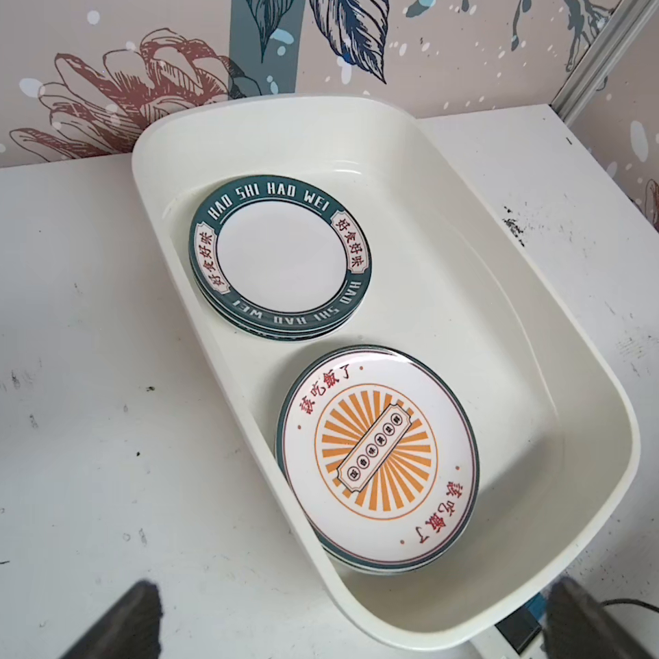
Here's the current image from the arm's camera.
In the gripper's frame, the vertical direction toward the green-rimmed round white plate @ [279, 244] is down.
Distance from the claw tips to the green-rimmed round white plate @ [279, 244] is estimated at 41.1 centimeters.
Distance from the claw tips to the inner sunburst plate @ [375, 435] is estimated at 31.9 centimeters.
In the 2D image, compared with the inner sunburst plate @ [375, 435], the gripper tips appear lower.
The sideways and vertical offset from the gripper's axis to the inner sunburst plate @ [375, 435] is 2.2 centimeters right and 17.2 centimeters down.
